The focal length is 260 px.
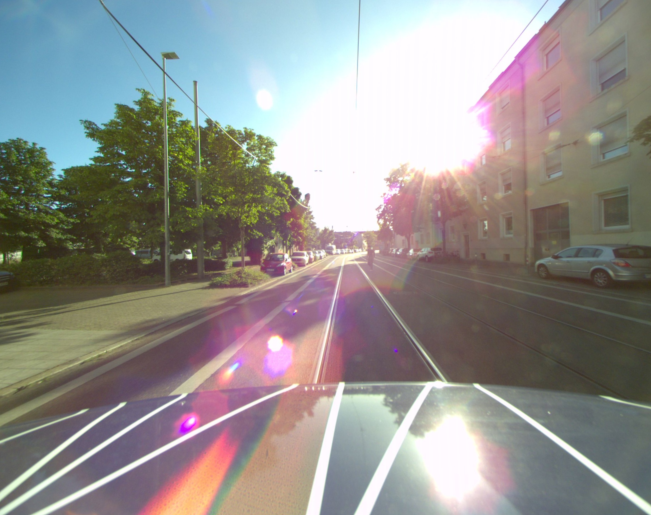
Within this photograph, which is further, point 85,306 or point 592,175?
point 592,175

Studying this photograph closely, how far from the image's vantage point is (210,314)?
787cm

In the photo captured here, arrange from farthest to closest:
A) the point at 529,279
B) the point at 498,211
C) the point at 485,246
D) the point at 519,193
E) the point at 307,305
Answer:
1. the point at 485,246
2. the point at 498,211
3. the point at 519,193
4. the point at 529,279
5. the point at 307,305

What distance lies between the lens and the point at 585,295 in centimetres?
789

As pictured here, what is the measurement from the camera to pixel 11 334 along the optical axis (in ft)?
19.9

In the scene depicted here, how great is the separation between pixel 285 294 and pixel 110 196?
338 inches

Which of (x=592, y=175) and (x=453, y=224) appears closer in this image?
(x=592, y=175)

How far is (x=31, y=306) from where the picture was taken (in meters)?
9.36

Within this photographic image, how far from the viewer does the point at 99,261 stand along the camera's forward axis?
12.0 m

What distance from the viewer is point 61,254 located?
91.8ft

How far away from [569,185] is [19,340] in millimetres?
21083

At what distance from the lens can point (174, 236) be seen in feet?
43.6

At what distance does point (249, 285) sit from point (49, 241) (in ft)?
87.5

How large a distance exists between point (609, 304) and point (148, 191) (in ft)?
61.4

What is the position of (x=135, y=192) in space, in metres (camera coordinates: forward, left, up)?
(13.82, 9.46, 3.27)

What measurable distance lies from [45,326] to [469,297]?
1130cm

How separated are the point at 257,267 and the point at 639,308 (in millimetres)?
22155

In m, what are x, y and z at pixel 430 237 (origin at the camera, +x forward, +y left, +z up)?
(35.80, -14.93, 2.77)

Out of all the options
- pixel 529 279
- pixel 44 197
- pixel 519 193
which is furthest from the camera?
pixel 44 197

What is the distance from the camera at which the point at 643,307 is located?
6224 mm

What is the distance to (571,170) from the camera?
12748mm

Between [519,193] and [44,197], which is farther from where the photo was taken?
[44,197]

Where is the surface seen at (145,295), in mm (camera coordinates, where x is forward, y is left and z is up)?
(10395, 6723, -1440)
